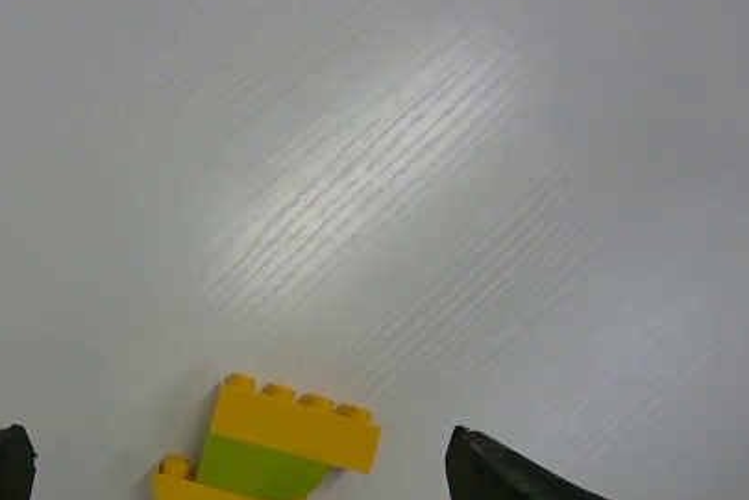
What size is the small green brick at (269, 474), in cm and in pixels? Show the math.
Real span ≈ 4.4 cm
Edges: (203, 456), (315, 487)
Apparent span = √((315 − 203)² + (487 − 456)²) = 116 px
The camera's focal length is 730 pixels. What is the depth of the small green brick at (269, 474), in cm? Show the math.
Depth = focal length × real span / apparent span = 730 × 4.4 / 116 = 27.7 cm
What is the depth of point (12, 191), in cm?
29.3
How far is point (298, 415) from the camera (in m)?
0.276
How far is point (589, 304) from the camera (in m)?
0.318
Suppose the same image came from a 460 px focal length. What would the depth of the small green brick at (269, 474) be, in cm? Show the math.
Depth = focal length × real span / apparent span = 460 × 4.4 / 116 = 17.4 cm
